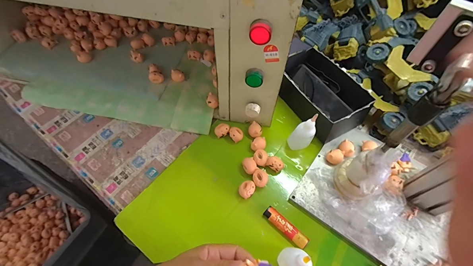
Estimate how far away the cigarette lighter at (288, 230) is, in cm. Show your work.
Endpoints: (266, 209), (306, 245)
Physical size ≈ 8.8 cm
Apparent size = sqrt((306 - 266)^2 + (245 - 209)^2) = 54 px
Focal length ≈ 250 px
Depth = focal length * physical size / apparent size = 250 * 8.8 / 54 = 40.7 cm
